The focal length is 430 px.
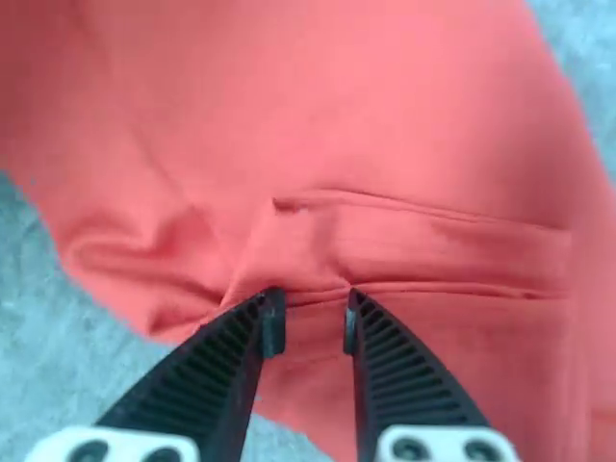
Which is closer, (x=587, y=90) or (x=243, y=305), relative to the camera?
(x=243, y=305)

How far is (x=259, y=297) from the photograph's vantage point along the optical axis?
0.401 feet

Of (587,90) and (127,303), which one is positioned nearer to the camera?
(127,303)

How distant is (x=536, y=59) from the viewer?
13.4 cm

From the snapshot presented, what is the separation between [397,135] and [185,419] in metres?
0.093

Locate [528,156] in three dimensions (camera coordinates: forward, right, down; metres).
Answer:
(0.134, 0.065, -0.023)

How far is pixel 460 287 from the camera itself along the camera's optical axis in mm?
134

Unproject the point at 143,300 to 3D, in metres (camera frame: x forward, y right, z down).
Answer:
(0.123, -0.049, 0.020)

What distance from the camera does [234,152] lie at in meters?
0.128

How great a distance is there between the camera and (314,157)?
0.129 metres

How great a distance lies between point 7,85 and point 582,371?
0.618 ft

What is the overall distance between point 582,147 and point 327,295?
9.2 centimetres

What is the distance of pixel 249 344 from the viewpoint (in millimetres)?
104

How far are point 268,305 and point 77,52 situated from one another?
0.087 meters

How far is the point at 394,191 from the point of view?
0.130 m

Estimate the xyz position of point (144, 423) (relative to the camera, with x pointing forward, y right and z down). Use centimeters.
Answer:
(7.6, -3.0, 3.4)

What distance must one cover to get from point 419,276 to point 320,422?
0.177 ft

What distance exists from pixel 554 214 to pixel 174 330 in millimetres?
120

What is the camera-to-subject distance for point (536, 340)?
0.135 meters

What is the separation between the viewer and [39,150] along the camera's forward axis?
0.121m
